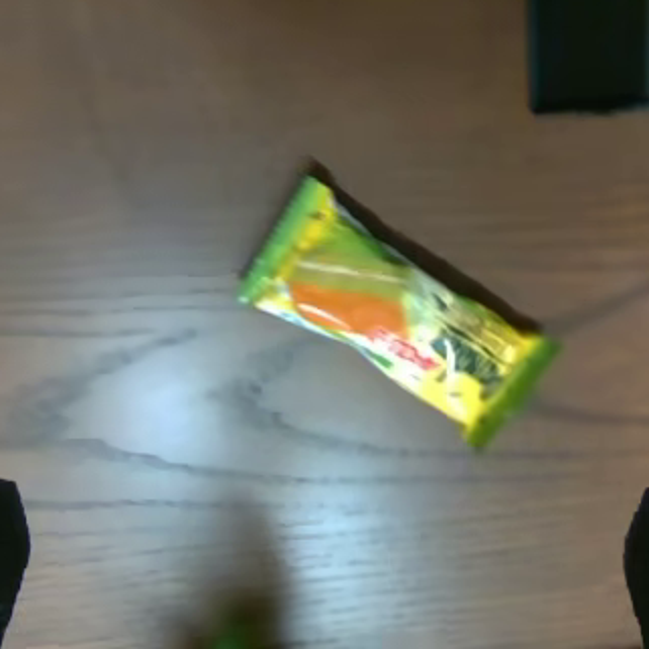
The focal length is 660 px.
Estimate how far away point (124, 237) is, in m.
0.27
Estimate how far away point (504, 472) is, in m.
0.31
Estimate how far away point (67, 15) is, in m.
0.25
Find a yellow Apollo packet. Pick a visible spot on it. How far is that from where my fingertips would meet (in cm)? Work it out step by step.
Where the fingertips would meet: at (315, 518), depth ≈ 9.5 cm
Yellow Apollo packet: at (332, 282), depth ≈ 26.0 cm
Ahead = object depth - fingertip depth = 26.0 - 9.5 = 16.5 cm
Right of the fingertips ≈ 0.5 cm
Down from the fingertips ≈ -3.5 cm
Straight-line distance = √(ahead² + right² + down²) = √(16.5² + 0.5² + (-3.5)²) = 16.9 cm
